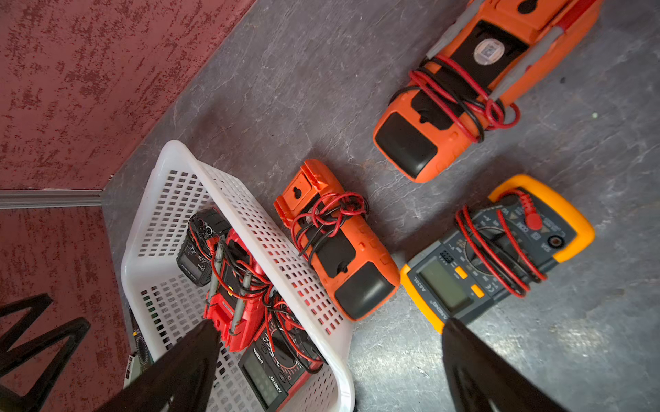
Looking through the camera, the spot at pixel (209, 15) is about 14.9 inches away.
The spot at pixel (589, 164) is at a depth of 7.4 inches.
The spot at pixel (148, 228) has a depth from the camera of 13.8 inches.
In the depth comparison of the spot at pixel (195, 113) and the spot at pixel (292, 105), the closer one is the spot at pixel (292, 105).
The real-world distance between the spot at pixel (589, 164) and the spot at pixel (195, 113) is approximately 21.3 inches.
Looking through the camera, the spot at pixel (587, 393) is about 7.6 inches away.
